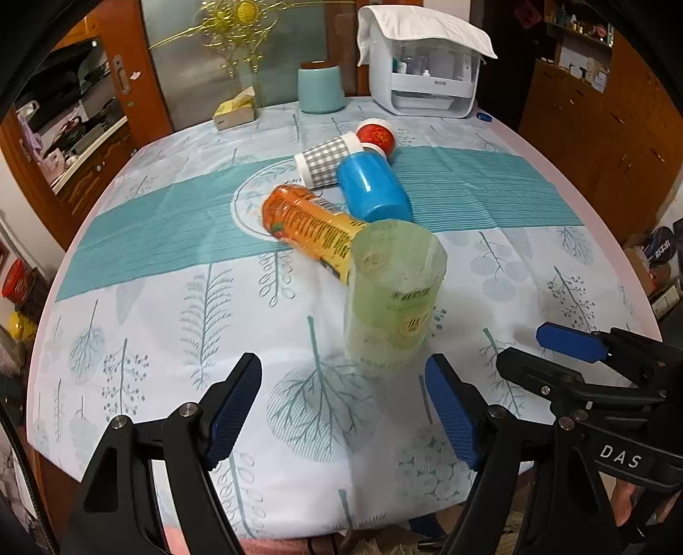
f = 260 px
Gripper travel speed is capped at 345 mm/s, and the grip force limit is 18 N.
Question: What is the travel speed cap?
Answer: The travel speed is capped at 345 mm/s.

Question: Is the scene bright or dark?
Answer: Bright

Question: Distance from camera to the spot at (190, 304): does it exceed 190 mm? Answer yes or no.
Answer: Yes.

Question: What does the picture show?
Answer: Black gripper jaws with blue pads reach over a leaf-patterned tablecloth where several cups and an orange bottle or can are gathered.

Question: Can you tell how far the green milk-tea cup at (391, 299) is from the camera?
Answer: ~134 mm.

Question: Guess how far the tablecloth at (150, 299) is from the lens.
Answer: ~257 mm.

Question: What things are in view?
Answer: There are several cups, an orange drink container, a teal canister, a tissue pack, a cloth-topped white cabinet, a gold ornament and black grippers.

